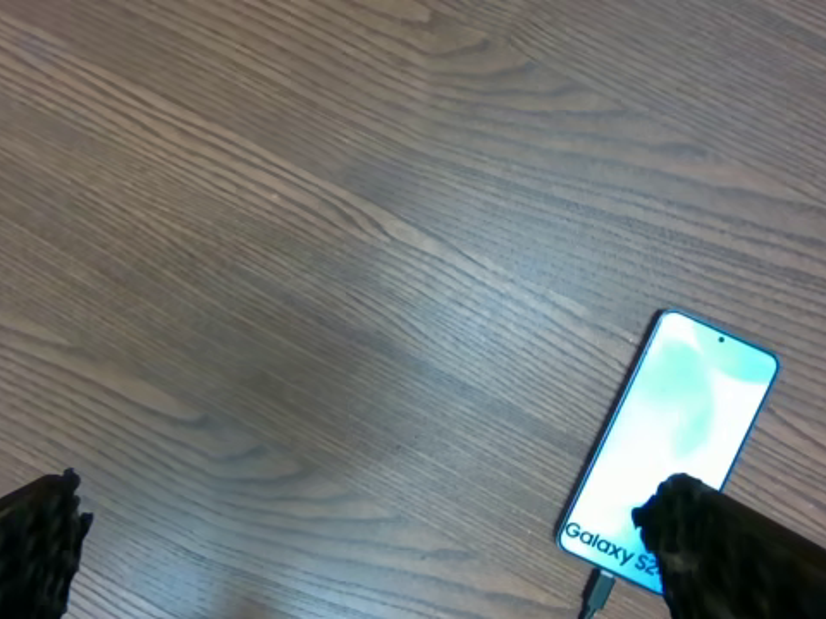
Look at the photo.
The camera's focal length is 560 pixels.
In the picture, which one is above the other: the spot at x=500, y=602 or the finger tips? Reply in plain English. The finger tips appear above the spot at x=500, y=602 in the picture.
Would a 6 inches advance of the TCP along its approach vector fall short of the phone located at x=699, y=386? Yes.
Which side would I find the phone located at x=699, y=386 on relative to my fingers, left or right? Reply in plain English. Horizontally, the phone located at x=699, y=386 is offset from the gripper to the right.
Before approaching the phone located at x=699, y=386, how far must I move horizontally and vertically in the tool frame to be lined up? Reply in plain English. The in-plane displacement from the gripper axis to the phone located at x=699, y=386 amounts to 8.2 inches right and 4.4 inches down.
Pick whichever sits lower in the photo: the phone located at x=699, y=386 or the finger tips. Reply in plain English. In the photo, the finger tips appear lower than the phone located at x=699, y=386.
